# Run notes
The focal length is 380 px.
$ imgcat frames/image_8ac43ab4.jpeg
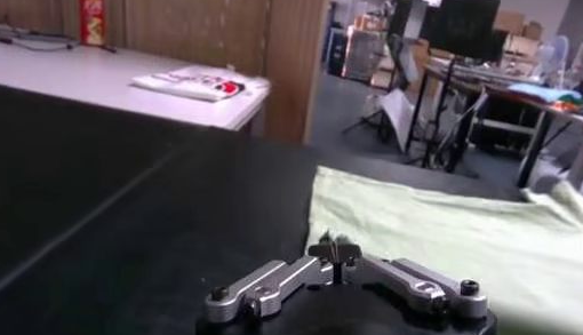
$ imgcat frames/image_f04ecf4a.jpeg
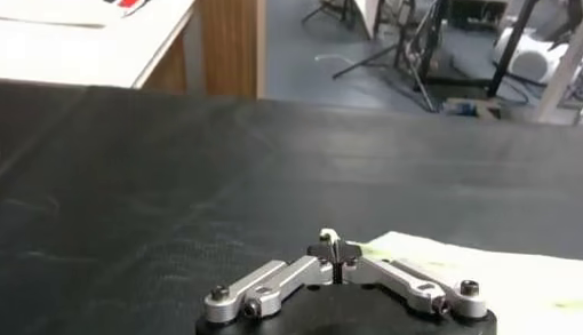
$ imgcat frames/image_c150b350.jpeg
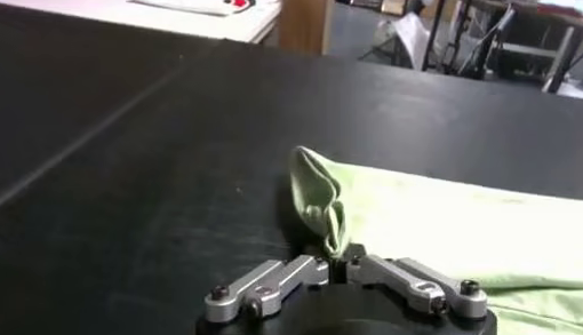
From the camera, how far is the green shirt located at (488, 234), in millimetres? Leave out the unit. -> 260
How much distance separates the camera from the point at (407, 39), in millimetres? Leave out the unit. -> 3029
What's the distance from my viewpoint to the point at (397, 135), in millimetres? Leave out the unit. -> 376
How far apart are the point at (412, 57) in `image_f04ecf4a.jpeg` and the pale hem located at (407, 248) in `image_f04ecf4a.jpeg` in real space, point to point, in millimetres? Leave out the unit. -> 2011
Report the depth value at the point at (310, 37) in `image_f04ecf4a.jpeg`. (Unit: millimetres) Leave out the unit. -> 2804
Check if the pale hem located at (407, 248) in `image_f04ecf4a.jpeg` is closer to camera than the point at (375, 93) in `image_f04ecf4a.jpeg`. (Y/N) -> Y
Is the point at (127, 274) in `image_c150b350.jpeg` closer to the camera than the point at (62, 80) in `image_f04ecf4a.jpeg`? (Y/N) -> Y
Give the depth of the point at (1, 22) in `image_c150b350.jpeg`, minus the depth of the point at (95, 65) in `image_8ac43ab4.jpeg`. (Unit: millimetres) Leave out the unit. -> -419
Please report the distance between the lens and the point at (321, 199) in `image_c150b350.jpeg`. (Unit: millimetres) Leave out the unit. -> 263
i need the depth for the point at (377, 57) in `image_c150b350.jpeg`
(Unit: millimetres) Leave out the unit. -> 3519
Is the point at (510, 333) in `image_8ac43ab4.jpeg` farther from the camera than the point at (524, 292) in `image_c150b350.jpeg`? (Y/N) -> Y
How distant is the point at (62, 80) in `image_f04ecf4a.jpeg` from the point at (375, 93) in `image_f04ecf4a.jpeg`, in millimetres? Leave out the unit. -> 1934
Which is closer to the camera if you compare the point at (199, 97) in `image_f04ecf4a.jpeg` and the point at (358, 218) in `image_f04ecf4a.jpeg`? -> point at (358, 218) in `image_f04ecf4a.jpeg`
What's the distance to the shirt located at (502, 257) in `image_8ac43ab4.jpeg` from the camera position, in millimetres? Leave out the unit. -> 397
